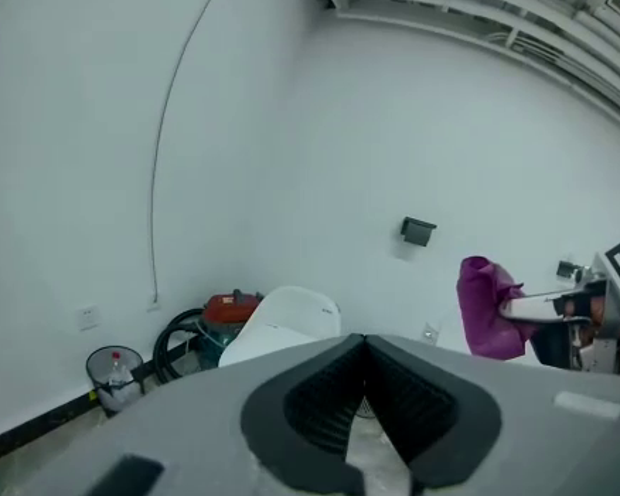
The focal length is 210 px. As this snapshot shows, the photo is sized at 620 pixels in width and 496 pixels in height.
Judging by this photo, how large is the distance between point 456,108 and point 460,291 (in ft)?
4.560

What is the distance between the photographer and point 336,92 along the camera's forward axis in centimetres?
121.5

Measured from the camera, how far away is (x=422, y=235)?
1034 millimetres

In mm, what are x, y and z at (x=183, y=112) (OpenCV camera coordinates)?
(-571, -553, 791)

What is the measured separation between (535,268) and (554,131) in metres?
1.010

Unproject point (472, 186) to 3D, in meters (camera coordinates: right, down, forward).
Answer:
(0.939, -0.361, 0.986)

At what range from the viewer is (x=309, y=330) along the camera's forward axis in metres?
0.969

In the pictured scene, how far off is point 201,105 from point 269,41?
24.60 inches

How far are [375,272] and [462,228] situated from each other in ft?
1.917

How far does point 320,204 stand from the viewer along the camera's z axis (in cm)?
129.7

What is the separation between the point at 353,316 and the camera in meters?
1.282

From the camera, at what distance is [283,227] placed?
4.550 feet

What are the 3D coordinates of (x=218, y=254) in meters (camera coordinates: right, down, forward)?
(-0.568, 0.043, 1.339)

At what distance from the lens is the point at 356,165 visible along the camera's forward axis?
47.50 inches

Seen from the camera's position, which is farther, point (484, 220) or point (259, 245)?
point (259, 245)

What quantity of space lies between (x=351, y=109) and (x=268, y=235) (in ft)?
3.221

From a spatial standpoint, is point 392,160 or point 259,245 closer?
point 392,160

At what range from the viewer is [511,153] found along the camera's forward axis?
34.34 inches

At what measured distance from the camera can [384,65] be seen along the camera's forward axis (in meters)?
1.094

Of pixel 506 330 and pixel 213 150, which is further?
pixel 213 150

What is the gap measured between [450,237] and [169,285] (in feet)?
5.056
